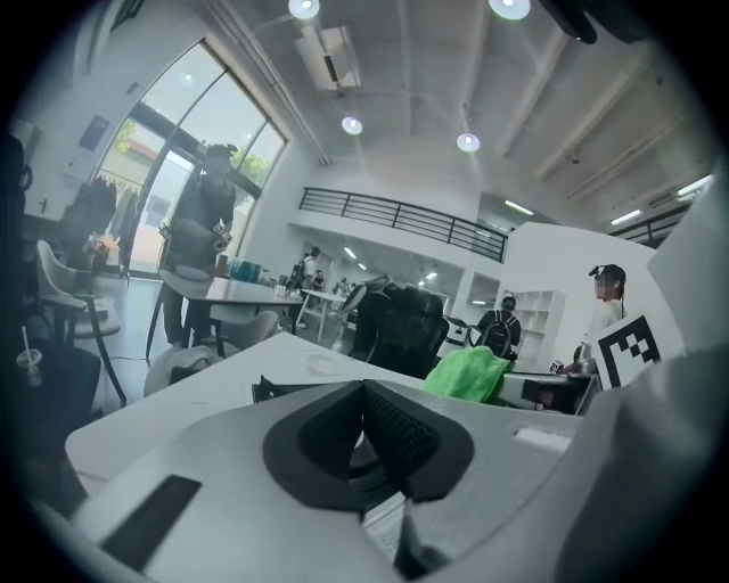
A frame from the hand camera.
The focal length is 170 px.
point (216, 287) further than 50 centimeters from cam
(Y/N) Y
Let me know the depth of point (481, 196). (in cm) Round it. 405 centimeters
Which would the camera see as farther away: point (346, 213) or point (242, 328)? point (346, 213)
How far off is point (242, 328) from point (216, 287) in cm? Round it. 53 centimeters
As seen in the photo, which lies farther from the camera: point (376, 235) or point (281, 251)? point (281, 251)
How far is point (392, 181) from me, looking through this camera in cm? Round it. 435 centimeters
